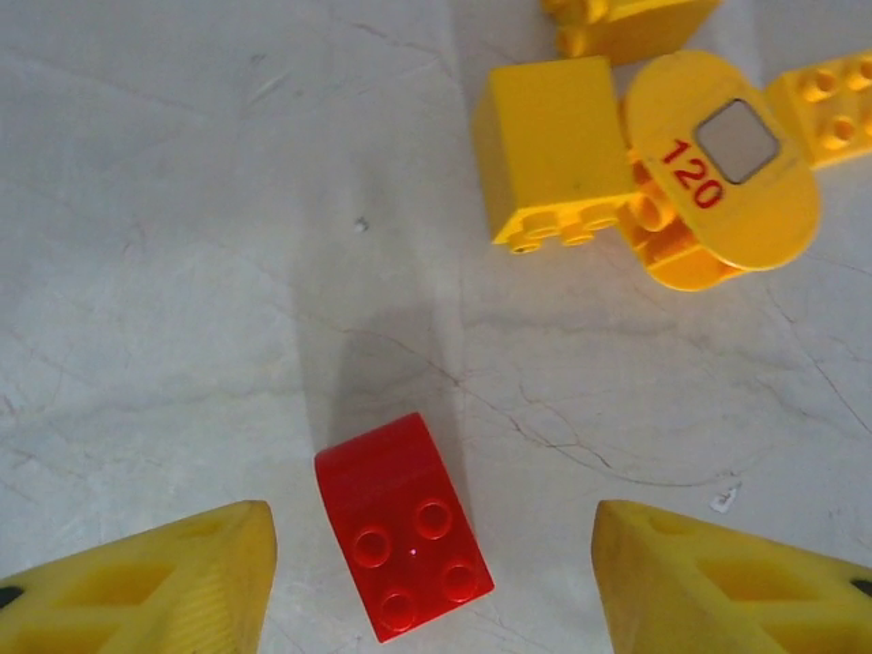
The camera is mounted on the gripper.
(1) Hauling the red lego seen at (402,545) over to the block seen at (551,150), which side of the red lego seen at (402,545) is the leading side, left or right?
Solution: right
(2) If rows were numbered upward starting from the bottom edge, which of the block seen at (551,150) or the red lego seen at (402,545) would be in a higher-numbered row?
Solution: the block
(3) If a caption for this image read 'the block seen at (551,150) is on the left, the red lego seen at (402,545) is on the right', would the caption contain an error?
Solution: yes
